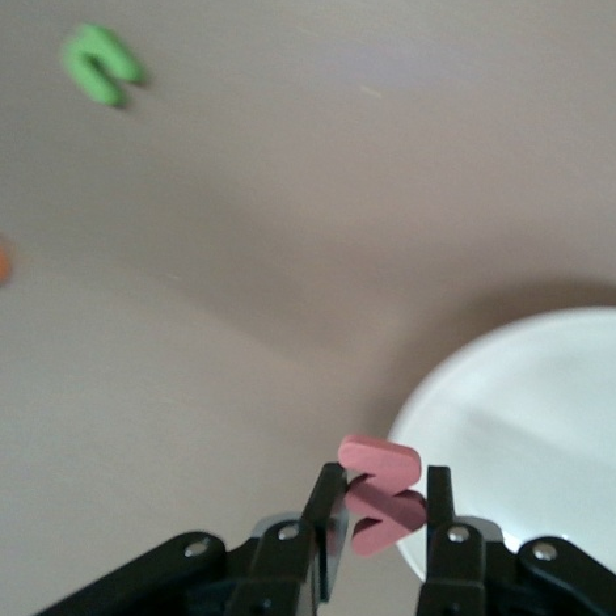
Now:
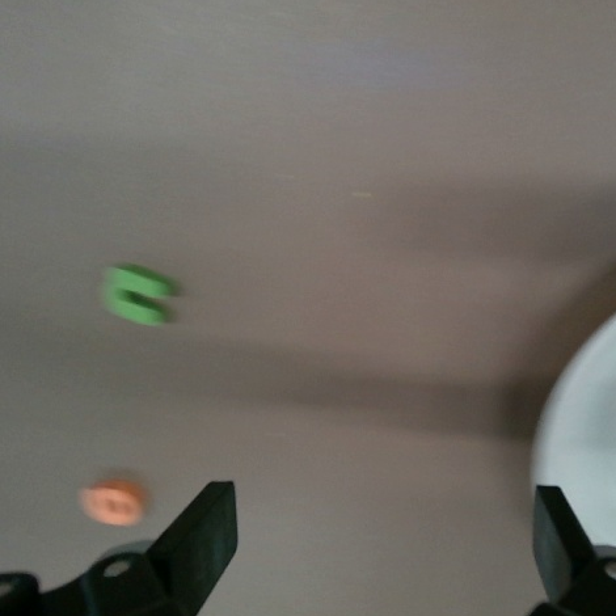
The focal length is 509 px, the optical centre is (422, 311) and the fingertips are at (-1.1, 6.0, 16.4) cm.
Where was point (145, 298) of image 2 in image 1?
[106, 73]
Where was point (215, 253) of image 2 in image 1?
[200, 66]
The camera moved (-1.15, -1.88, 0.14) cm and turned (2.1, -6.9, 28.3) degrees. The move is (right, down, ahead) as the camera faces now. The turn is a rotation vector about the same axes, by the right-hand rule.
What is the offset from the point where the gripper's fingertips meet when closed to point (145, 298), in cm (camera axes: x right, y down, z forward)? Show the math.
Same point in image 1: (106, 73)
Lens distortion: small
Corrected for the turn = (106, 73) rotated by (-2.1, 6.9, -28.3) degrees = (123, 259)
Parallax in y = 259 - 298 = -39 px
Pixels from centre = 259 - 311 = -52 px
Depth = (focal length * move down - pixels from centre * move ahead) / parallax = (509 * (-1.88) - (-52) * 0.14) / (-39) = (-956.92 - (-7.28)) / (-39) = -949.64 / (-39) = 24.3 cm
Right of the camera = (x - centre x) * depth / focal length = (145 - 422) * 24.3 / 509 = -13.2 cm
Down from the camera = (y - centre y) * depth / focal length = (298 - 311) * 24.3 / 509 = -0.6 cm
From the fingertips = (right, down, depth) - fingertips = (-13.2, -0.6, 24.3) - (-1.1, 6.0, 16.4) = (-12.1, -6.6, 7.9) cm
Would the fingertips close on that exact spot? no
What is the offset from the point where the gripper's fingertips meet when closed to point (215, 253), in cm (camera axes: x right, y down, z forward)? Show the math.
Same point in image 1: (200, 66)
Lens distortion: small
Corrected for the turn = (200, 66) rotated by (-2.1, 6.9, -28.3) degrees = (192, 211)
Parallax in y = 211 - 253 = -42 px
Pixels from centre = 211 - 311 = -100 px
Depth = (focal length * move down - pixels from centre * move ahead) / parallax = (509 * (-1.88) - (-100) * 0.14) / (-42) = (-956.92 - (-14)) / (-42) = -942.92 / (-42) = 22.5 cm
Right of the camera = (x - centre x) * depth / focal length = (215 - 422) * 22.5 / 509 = -9.2 cm
Down from the camera = (y - centre y) * depth / focal length = (253 - 311) * 22.5 / 509 = -2.6 cm
From the fingertips = (right, down, depth) - fingertips = (-9.2, -2.6, 22.5) - (-1.1, 6.0, 16.4) = (-8.1, -8.6, 6.1) cm
Would the fingertips close on that exact spot? no
